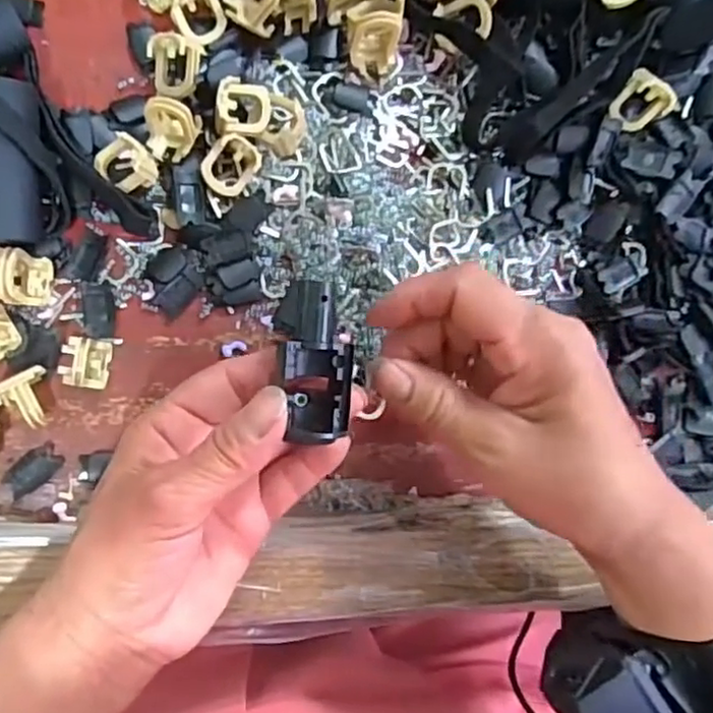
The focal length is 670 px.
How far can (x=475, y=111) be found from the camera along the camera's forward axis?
33.0cm

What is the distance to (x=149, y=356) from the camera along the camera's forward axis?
0.944 ft

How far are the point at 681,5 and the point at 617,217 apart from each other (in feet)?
0.301

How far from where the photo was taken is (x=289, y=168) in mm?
305

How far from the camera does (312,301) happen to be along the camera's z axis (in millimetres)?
219

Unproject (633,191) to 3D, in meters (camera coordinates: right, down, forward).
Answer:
(0.126, -0.077, 0.341)

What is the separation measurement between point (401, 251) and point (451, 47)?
100 mm

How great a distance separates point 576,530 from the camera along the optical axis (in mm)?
238

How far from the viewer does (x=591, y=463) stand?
228 mm

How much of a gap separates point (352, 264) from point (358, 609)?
0.153 meters

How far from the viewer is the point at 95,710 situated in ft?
0.685

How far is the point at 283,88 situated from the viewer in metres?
0.315

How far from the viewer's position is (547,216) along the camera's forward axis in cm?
34.3

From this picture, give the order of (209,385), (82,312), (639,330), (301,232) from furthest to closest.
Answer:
1. (639,330)
2. (301,232)
3. (82,312)
4. (209,385)

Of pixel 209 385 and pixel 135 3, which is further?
pixel 135 3

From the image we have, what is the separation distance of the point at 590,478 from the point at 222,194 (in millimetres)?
189

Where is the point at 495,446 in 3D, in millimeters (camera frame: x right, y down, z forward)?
(45, 30, 232)

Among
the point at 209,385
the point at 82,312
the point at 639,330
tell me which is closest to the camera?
the point at 209,385

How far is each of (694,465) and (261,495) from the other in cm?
22.4

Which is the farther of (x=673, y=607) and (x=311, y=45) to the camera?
(x=311, y=45)

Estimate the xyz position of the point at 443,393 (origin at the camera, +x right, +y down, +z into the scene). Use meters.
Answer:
(0.029, 0.013, 0.242)

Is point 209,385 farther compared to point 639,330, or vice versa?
point 639,330

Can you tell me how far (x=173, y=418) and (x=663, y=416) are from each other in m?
0.245
